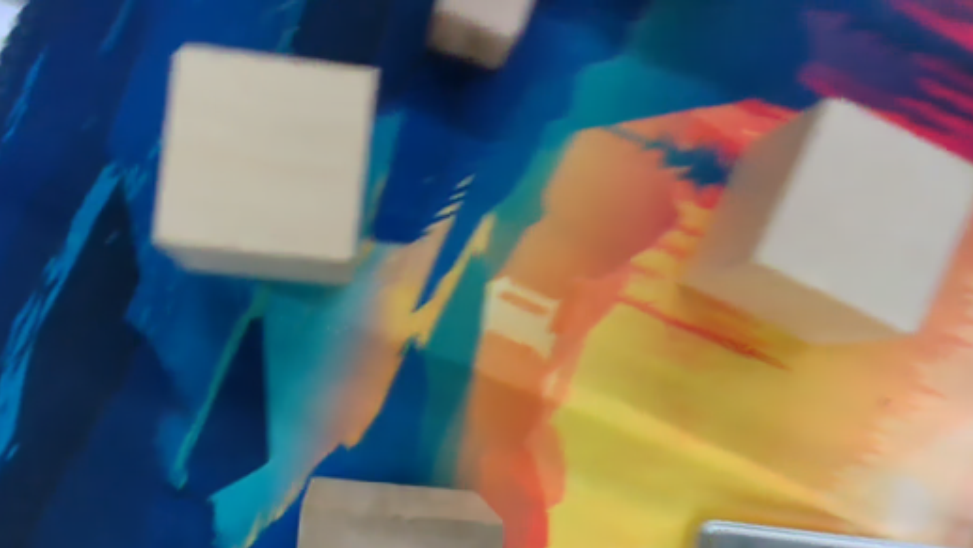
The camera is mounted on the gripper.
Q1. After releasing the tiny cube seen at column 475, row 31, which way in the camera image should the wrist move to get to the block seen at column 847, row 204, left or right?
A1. Right.

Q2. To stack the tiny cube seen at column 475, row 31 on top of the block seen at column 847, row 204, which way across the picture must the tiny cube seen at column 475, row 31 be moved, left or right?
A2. Right.

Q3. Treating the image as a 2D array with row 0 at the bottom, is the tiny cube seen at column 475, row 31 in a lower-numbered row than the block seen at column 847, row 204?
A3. No.

